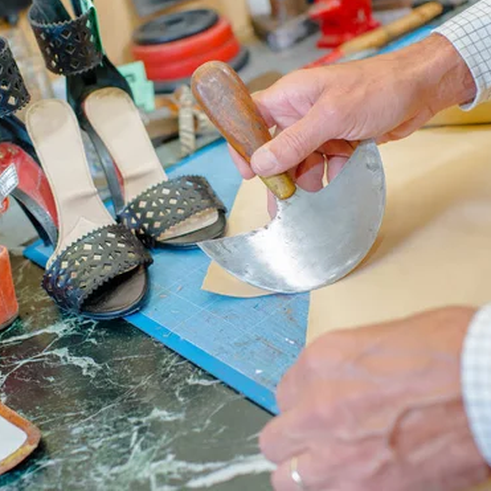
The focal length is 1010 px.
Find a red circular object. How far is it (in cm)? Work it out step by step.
Position in the image: (184, 45)
Opposite edges: (135, 58), (232, 32)
Size in the image = √((232 - 135)² + (58 - 32)²) = 100 px
Actual size ≈ 11.2 cm
Depth = focal length · actual size / size in the image = 1010 · 11.2 / 100 = 113.1 cm
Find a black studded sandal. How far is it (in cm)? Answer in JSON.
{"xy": [122, 131], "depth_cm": 88.7}
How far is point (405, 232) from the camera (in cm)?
74.6
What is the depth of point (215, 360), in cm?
68.3
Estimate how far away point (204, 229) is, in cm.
81.0
